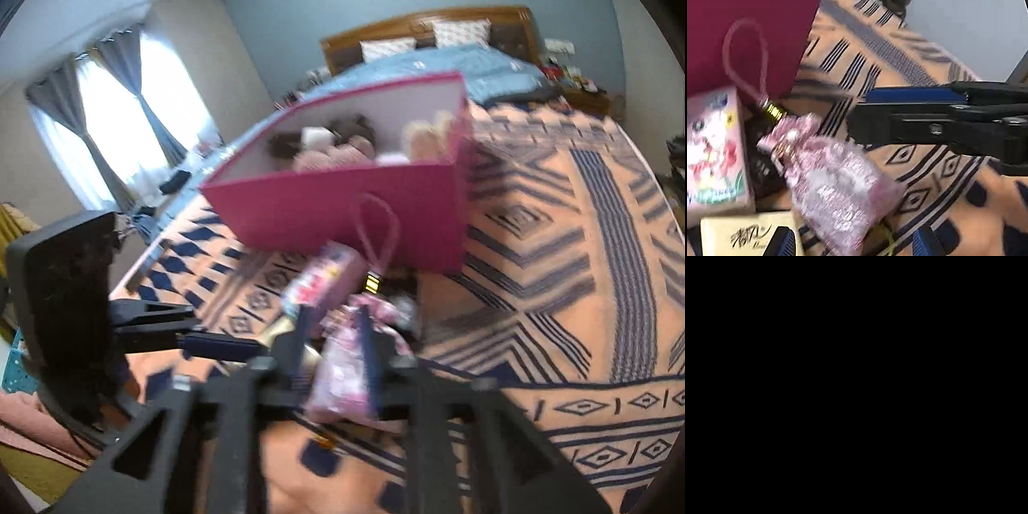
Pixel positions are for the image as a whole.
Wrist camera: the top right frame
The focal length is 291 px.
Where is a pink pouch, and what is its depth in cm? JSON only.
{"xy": [838, 191], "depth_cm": 15.8}
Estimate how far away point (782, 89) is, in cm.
23.6
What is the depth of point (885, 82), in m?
0.317
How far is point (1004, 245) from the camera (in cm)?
22.4
